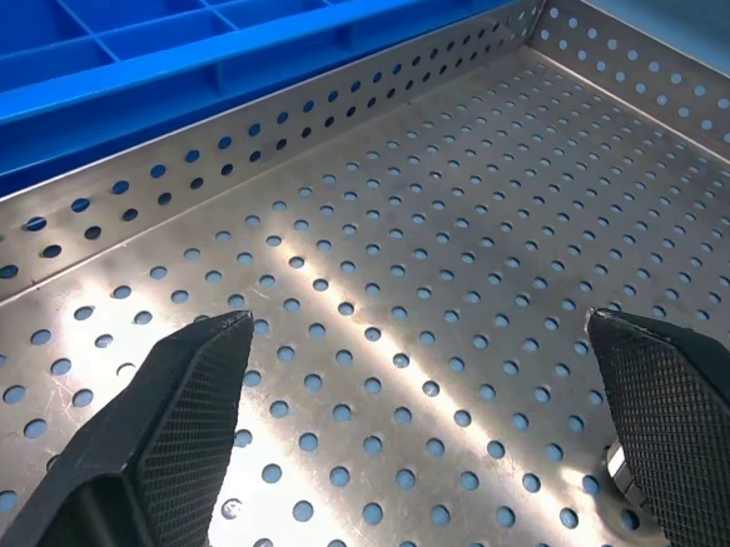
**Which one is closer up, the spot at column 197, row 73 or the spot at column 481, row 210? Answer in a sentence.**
The spot at column 197, row 73 is closest.

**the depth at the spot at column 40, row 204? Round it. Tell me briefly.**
About 7 inches from the camera.

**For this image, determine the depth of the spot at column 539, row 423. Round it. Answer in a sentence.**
That's 8 inches.

